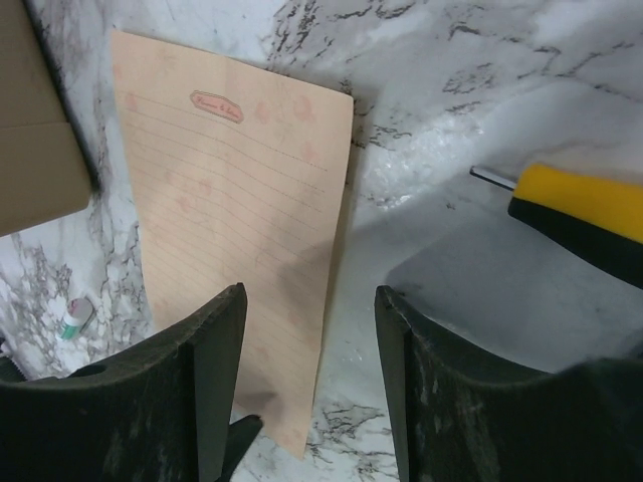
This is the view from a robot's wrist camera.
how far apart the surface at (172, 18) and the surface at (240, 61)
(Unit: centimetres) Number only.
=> 4.3
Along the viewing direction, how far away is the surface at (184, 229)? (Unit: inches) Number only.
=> 8.5
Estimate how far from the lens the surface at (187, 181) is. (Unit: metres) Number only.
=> 0.200
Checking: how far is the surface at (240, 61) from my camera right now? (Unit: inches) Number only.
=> 6.0
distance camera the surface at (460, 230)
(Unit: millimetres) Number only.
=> 124
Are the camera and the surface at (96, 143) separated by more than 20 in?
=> no
